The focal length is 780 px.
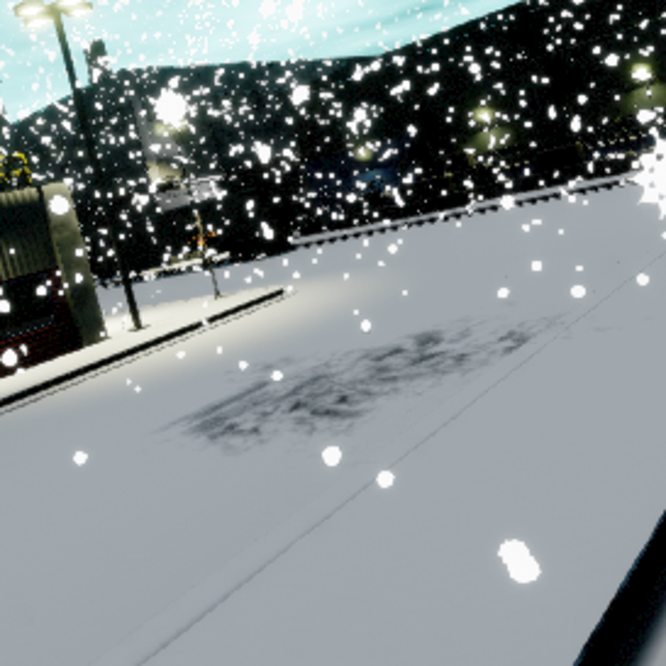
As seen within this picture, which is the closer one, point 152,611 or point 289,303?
point 152,611

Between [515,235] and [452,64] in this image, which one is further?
[452,64]

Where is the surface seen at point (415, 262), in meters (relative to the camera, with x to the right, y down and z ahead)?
(2.49, -2.37, 25.32)

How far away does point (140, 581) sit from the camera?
7114mm

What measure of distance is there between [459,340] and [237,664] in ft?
29.7

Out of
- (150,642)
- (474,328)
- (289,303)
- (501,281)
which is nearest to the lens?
(150,642)

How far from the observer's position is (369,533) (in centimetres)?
652

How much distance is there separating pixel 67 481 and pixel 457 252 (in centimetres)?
1712

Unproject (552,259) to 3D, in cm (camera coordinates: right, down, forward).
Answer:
(510, -187, 1946)

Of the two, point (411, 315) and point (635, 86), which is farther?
point (635, 86)

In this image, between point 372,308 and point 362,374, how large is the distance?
6.06 m

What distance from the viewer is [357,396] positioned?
11540 mm

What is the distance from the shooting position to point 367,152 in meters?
56.6

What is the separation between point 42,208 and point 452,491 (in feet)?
59.2

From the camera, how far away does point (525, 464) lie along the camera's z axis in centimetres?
722

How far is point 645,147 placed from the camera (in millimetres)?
37476

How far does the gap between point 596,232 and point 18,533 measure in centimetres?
1772

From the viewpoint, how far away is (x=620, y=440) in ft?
24.0

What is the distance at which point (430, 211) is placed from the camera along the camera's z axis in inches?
1663

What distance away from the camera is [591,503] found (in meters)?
6.27

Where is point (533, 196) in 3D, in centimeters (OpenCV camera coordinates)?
(887, -642, 3668)

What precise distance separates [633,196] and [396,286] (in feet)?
40.8

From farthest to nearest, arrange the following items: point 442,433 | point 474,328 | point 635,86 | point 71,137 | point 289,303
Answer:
point 71,137
point 635,86
point 289,303
point 474,328
point 442,433
